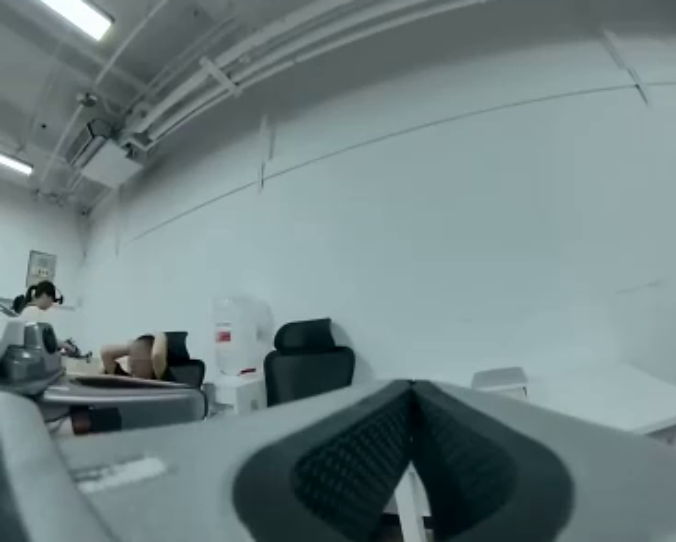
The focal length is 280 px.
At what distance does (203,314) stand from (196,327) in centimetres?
12.9

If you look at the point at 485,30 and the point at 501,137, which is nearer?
the point at 501,137

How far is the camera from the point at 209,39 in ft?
6.065

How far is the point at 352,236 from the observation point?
150.9 centimetres

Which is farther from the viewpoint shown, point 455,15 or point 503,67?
point 455,15

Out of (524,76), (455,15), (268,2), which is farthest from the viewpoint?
(268,2)

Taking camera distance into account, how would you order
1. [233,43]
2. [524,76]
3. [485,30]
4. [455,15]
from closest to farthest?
1. [524,76]
2. [485,30]
3. [455,15]
4. [233,43]

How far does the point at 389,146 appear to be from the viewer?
1.482 metres

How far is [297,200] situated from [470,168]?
1.059 metres

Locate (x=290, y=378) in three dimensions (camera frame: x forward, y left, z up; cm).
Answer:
(142.4, 25.4, -54.3)

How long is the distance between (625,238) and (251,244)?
83.66 inches

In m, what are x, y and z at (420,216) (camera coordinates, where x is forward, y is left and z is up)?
(1.328, -0.408, 0.271)

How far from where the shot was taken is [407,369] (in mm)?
1264

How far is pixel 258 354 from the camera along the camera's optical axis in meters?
1.660

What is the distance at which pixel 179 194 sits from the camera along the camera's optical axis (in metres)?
2.527

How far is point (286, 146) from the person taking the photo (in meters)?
1.905

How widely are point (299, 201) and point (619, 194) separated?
177.7 centimetres

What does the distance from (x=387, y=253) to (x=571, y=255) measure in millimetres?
886

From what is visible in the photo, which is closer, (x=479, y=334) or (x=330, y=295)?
(x=479, y=334)

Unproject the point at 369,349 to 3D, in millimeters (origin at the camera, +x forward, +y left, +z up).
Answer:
(1376, -146, -391)

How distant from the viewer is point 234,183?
2.111 metres

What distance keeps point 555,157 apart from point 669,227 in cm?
66.5

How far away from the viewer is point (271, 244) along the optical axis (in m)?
1.801
